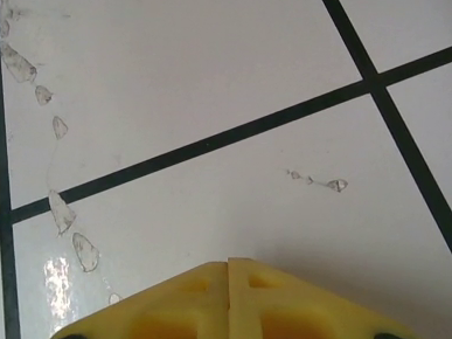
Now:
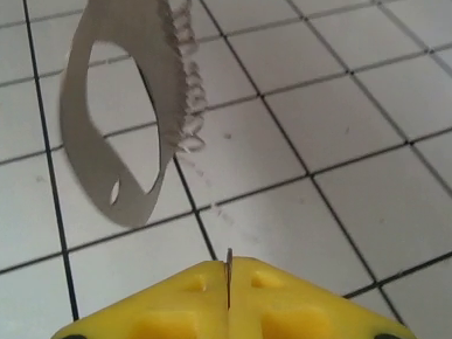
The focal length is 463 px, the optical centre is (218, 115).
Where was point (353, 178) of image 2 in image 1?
out of view
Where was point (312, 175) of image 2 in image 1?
[383, 85]
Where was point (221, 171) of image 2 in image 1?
[101, 84]
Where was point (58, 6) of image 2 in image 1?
out of view
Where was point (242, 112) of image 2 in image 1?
out of view
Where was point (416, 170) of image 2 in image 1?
out of view
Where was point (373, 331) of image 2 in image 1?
on the gripper
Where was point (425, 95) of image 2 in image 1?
out of view
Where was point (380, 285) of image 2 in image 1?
out of view
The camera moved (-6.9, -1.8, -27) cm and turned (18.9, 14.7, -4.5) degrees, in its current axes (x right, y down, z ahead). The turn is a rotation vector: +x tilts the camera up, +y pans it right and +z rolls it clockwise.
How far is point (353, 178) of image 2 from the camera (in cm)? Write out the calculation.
Same point in image 1: out of view, so can't triangulate
Estimated depth ≈ 38.2 cm
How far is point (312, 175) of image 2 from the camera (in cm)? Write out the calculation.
Same point in image 1: (383, 85)
Lens distortion: small
Without the rotation = (383, 85) rotated by (-18.9, -14.7, 4.5) degrees = (256, 247)
Parallax in y = 247 - 175 = 72 px
Pixels from centre = 247 - 115 = 132 px
Depth = (focal length · move down - pixels from centre · move ahead) / parallax = (463 · (-1.8) - 132 · (-27)) / 72 = (-833.4 - (-3564)) / 72 = 2730.6 / 72 = 37.9 cm
